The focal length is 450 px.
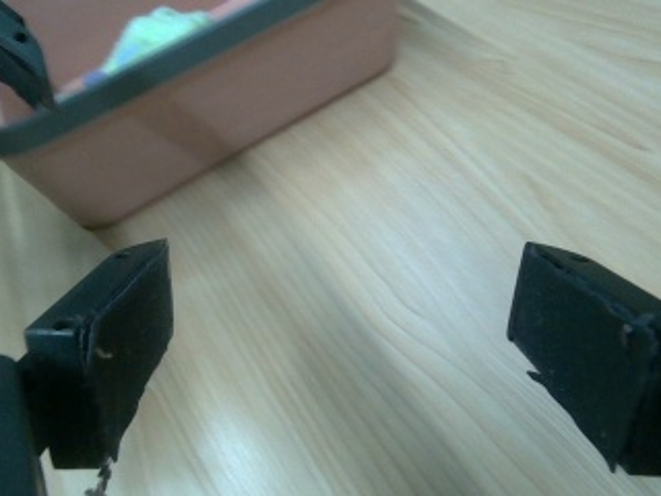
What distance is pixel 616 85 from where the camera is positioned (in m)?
0.277

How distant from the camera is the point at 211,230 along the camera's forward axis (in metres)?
0.256

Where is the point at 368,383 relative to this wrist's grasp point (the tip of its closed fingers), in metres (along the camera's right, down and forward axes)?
(0.016, 0.053, 0.087)

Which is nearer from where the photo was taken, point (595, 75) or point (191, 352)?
point (191, 352)

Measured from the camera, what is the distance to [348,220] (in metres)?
0.248

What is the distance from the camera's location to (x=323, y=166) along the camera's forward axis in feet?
0.894

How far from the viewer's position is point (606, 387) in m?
0.076

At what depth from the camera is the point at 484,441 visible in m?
0.182

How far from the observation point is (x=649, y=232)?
0.222m

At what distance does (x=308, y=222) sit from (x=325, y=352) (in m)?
0.076

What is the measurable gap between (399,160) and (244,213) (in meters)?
0.096

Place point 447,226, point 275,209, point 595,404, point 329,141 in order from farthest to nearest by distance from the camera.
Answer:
point 329,141 → point 275,209 → point 447,226 → point 595,404

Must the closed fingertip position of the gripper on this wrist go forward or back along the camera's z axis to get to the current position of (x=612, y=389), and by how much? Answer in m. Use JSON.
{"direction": "back", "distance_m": 0.038}

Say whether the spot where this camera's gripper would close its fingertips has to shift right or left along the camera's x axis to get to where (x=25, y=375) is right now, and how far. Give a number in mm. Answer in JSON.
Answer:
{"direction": "left", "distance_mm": 45}

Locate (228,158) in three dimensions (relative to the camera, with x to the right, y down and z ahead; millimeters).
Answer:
(-66, -58, 286)

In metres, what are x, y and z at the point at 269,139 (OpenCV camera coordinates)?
(-0.040, -0.071, 0.291)

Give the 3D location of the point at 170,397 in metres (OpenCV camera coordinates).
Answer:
(-0.076, 0.071, 0.206)

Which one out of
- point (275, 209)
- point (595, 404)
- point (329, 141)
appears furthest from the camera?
point (329, 141)

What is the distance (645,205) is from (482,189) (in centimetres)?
7.5

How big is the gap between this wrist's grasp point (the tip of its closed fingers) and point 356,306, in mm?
110

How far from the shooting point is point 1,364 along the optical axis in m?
0.061

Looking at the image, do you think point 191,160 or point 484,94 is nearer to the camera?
point 191,160

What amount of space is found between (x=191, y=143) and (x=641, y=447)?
24.3 cm

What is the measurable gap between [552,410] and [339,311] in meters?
0.097

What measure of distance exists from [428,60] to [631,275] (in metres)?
0.186

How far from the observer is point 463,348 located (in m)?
0.203
